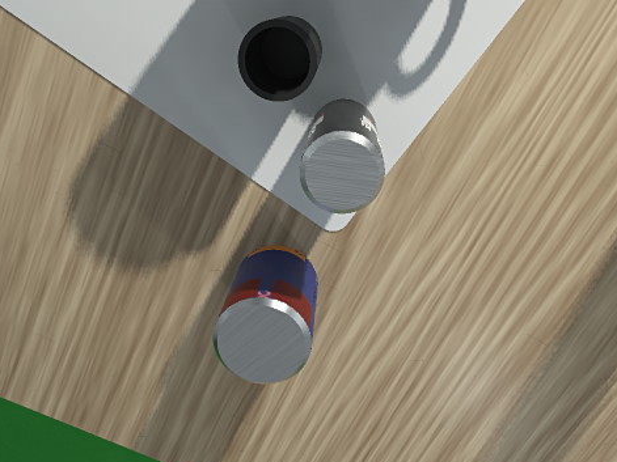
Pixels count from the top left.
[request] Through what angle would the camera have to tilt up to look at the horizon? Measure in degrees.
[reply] 69°.
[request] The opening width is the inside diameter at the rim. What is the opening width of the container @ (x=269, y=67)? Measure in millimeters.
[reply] 43 millimetres.
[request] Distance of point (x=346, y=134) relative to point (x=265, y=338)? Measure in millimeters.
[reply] 168 millimetres.
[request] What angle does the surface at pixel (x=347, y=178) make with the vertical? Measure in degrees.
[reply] 90°.
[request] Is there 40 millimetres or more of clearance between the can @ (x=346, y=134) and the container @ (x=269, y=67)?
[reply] No.
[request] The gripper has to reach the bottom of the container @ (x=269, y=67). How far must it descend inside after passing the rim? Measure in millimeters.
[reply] 83 millimetres.
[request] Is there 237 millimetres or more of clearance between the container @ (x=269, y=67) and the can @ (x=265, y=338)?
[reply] No.
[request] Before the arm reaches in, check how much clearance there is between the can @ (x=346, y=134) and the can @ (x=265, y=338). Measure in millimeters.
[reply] 85 millimetres.
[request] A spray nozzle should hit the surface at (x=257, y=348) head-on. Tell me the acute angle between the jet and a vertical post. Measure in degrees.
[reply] 0°.
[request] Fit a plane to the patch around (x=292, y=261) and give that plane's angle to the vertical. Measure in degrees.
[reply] 0°.
